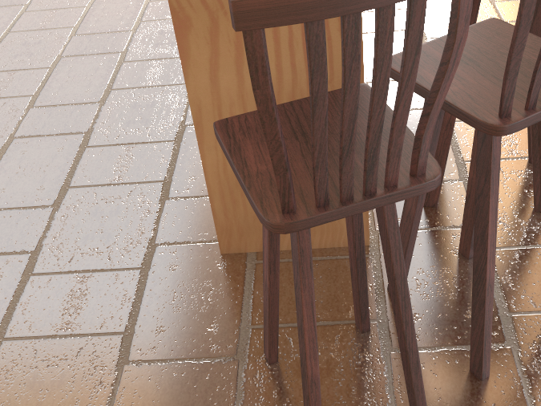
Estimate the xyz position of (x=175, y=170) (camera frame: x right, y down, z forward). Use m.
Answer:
(-0.40, -0.14, 3.02)

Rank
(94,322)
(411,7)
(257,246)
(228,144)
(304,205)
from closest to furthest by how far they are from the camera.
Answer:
1. (411,7)
2. (304,205)
3. (228,144)
4. (94,322)
5. (257,246)

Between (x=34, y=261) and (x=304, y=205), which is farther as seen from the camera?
(x=34, y=261)

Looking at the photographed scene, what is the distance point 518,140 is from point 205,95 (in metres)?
1.44

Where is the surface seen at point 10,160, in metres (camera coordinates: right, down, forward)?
(-1.17, -0.19, 3.22)

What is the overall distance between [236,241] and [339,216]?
1.20m

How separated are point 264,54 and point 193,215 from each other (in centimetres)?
174

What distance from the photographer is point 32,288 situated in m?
2.54

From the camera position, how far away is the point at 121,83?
3690 mm

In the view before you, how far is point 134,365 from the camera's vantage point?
222cm

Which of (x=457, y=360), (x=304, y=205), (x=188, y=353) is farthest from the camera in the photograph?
(x=188, y=353)

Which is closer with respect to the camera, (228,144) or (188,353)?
(228,144)

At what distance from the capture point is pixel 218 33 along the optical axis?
2035mm

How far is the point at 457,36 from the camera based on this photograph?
3.82 feet

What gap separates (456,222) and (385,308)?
494 mm

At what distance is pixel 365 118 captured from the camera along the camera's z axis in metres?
1.59

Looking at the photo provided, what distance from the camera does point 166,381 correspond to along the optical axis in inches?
84.9

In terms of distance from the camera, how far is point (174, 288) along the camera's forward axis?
2465 millimetres

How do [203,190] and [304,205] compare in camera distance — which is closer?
[304,205]

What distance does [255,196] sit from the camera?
1413 mm

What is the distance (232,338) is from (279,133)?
1.20m

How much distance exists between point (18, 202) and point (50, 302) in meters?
0.66

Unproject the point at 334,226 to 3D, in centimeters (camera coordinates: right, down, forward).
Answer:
(22, 8, 247)
